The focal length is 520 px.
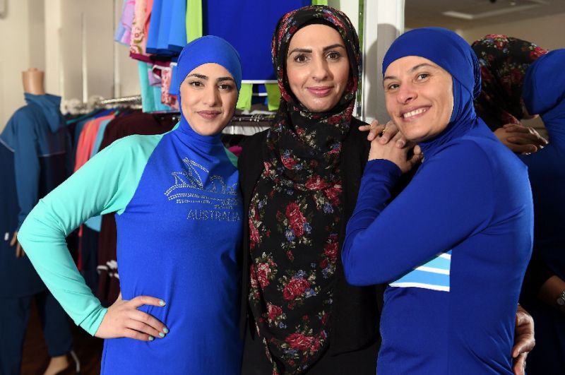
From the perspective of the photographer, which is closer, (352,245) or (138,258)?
(352,245)

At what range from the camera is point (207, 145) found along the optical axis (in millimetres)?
1463

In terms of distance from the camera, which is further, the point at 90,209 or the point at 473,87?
the point at 90,209

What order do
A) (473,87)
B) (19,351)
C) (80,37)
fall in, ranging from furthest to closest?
(80,37) > (19,351) > (473,87)

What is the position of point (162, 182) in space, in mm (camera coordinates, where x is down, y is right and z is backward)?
(-13, -312, -1345)

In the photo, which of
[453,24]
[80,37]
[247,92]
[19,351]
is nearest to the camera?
[247,92]

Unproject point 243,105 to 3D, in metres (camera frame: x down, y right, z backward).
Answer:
(-0.35, -0.17, -2.20)

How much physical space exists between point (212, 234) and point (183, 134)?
299 mm

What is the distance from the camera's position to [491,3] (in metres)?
7.46

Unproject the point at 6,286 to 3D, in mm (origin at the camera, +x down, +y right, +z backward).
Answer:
(574, -1606, -2996)

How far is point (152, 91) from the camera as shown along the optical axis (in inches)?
111

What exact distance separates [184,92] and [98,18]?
13.3ft

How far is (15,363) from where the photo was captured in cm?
301

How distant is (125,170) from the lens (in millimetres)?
1356

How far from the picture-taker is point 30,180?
297 cm

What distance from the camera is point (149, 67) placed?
9.02 ft

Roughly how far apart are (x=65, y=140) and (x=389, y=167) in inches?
109

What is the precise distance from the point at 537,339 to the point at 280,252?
83cm

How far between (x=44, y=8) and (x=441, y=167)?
6.23 m

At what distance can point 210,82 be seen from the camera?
55.9 inches

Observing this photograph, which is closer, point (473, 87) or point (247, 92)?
point (473, 87)

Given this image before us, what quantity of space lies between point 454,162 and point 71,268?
3.35 ft

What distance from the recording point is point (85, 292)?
1387mm
